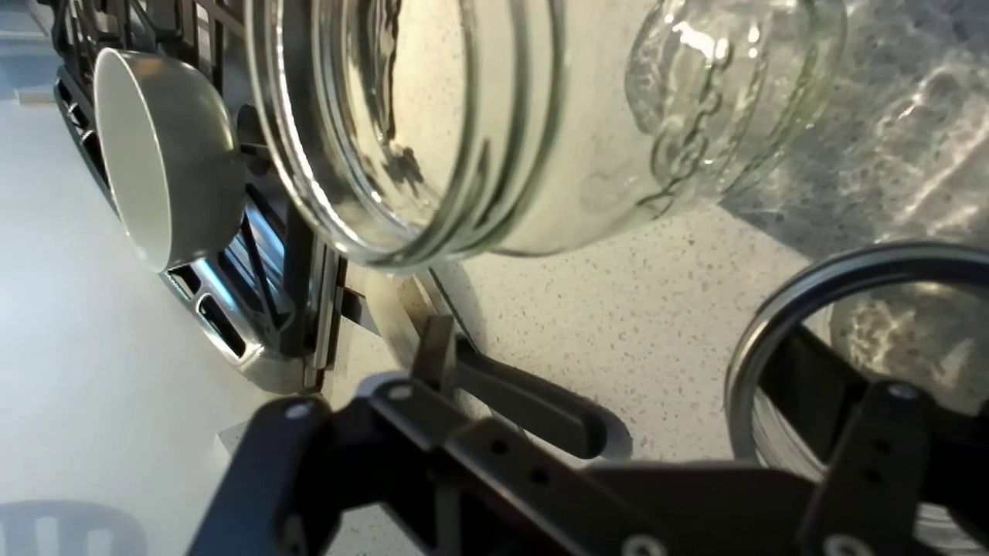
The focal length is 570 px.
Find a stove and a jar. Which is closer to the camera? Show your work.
Stove: pixel (256, 292), depth ≈ 53.4 cm
Jar: pixel (503, 126), depth ≈ 9.6 cm
Compare the depths: 9.6 < 53.4
Answer: jar
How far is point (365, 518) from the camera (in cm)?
49.3
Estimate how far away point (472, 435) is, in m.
0.094
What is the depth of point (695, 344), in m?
0.265
